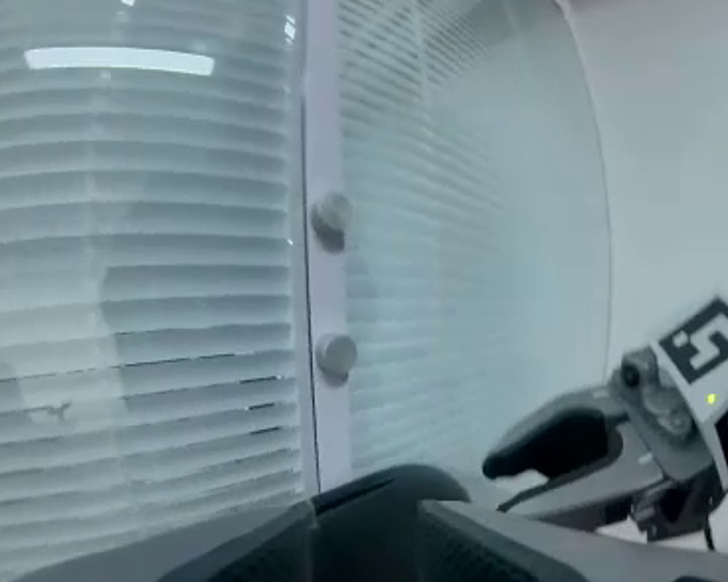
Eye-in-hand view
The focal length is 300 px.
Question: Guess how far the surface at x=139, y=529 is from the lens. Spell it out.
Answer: nineteen centimetres

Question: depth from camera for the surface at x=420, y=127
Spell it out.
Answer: forty-five centimetres

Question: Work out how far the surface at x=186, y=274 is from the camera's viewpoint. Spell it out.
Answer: twenty-six centimetres

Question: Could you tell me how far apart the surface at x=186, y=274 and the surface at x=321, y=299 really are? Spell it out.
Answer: fourteen centimetres

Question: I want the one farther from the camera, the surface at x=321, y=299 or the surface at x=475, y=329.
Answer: the surface at x=475, y=329

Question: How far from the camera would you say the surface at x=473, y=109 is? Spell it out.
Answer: fifty-three centimetres

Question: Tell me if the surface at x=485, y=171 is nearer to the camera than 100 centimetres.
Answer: yes

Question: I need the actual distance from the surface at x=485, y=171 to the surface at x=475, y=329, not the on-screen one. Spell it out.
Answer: twenty-nine centimetres

